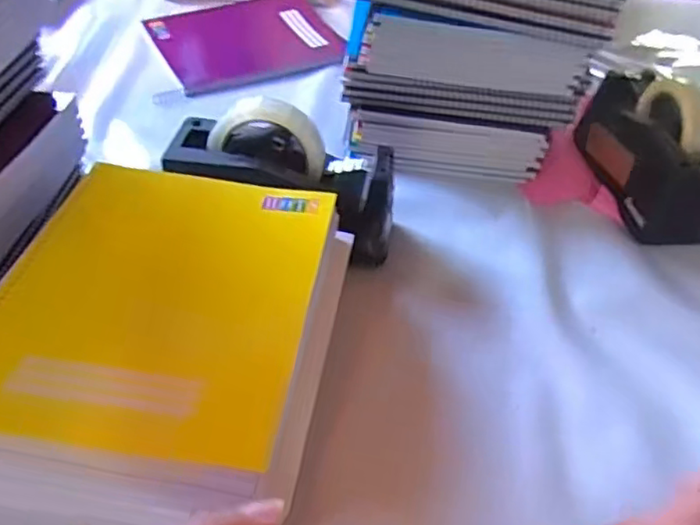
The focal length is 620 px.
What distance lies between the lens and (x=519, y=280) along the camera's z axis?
22.41 inches

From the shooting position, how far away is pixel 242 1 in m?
0.921

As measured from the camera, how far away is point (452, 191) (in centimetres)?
65.9

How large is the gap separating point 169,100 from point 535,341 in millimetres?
521

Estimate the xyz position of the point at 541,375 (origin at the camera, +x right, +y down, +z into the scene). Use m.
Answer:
(0.152, 0.090, 0.494)

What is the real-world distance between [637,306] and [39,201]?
1.676ft

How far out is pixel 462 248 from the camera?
596 millimetres

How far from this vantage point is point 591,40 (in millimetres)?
547

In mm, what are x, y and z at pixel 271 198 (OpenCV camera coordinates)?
(-61, -49, 485)

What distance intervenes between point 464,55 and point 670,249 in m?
0.273

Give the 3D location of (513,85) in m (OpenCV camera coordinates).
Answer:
(0.159, -0.172, 0.613)

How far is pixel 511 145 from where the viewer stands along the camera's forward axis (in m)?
0.676

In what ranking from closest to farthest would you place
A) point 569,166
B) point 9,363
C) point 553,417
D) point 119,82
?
point 9,363, point 553,417, point 569,166, point 119,82

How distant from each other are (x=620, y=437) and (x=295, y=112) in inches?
14.23

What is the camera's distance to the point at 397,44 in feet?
1.943

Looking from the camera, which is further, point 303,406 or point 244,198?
point 244,198

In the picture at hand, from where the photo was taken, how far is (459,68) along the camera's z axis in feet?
2.000

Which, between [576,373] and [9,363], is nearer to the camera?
[9,363]

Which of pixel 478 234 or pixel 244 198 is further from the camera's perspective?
pixel 478 234

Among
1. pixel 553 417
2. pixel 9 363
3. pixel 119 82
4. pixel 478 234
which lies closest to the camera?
pixel 9 363

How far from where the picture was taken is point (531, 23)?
1.834 feet

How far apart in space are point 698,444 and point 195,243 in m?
0.394

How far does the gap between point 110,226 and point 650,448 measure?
1.370 feet
